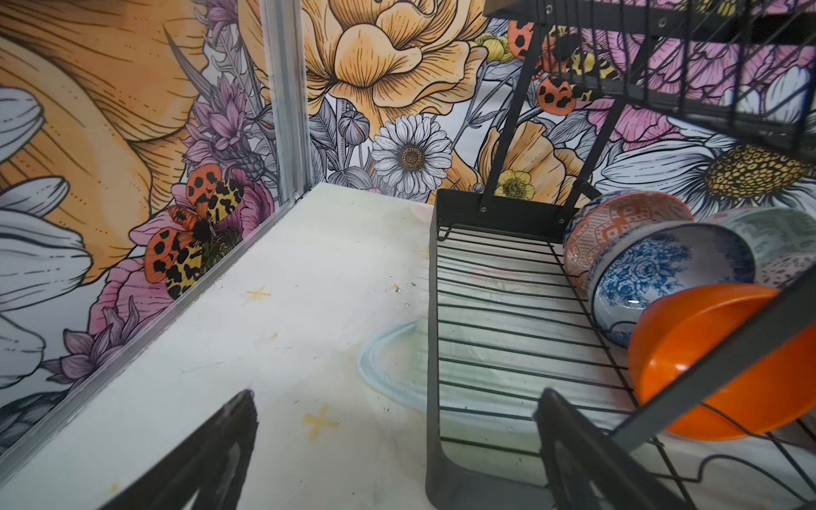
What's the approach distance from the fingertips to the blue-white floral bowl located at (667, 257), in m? Around 0.164 m.
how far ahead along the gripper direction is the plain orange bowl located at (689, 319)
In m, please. Around 0.076 m.
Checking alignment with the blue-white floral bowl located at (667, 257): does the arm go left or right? Right.
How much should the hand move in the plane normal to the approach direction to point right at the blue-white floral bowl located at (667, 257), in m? 0.242 m right and 0.037 m down.
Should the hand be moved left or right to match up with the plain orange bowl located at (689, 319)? Right.
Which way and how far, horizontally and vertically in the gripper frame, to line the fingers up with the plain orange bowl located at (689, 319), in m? 0.179 m right and 0.029 m down.
